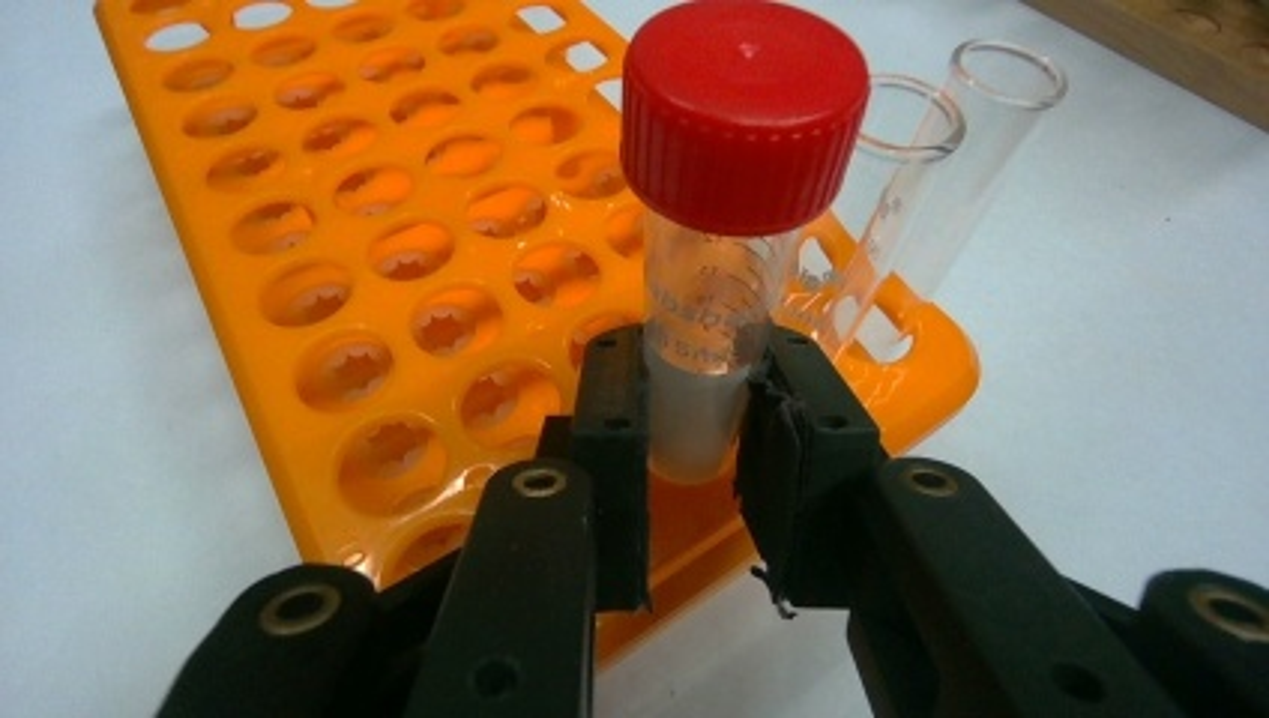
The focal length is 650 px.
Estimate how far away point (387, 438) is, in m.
0.113
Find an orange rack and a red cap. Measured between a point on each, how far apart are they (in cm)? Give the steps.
Orange rack: at (381, 136), depth ≈ 15.9 cm
Red cap: at (746, 73), depth ≈ 4.6 cm
Gap across the image ≈ 7.8 cm
Depth gap = 15.9 − 4.6 = 11.3 cm
Total distance = √(gap across the image² + depth gap²) = √(7.8² + 11.3²) = 13.7 cm
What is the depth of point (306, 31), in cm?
18.5
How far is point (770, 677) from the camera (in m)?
0.136
